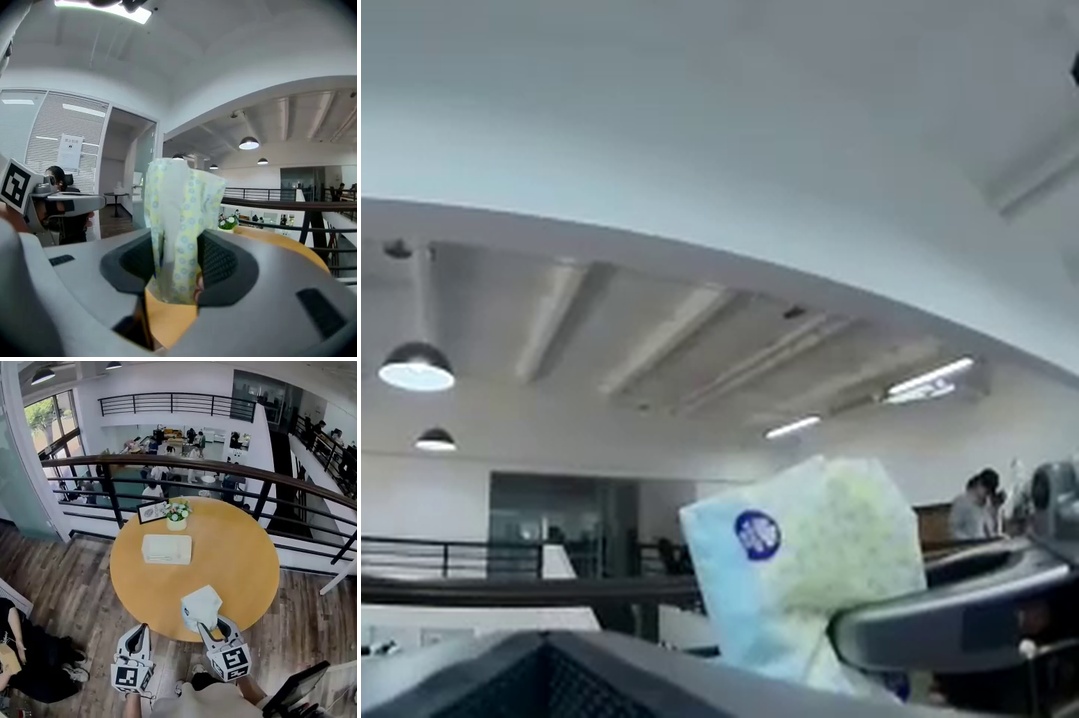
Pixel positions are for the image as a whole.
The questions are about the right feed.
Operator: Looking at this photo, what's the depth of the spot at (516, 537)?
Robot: 550 centimeters
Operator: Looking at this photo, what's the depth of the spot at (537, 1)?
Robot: 172 centimeters
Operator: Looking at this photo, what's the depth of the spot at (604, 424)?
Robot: 666 centimeters
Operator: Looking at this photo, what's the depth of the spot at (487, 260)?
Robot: 355 centimeters
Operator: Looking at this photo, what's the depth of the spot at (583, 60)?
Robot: 169 centimeters
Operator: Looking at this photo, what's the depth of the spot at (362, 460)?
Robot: 452 centimeters
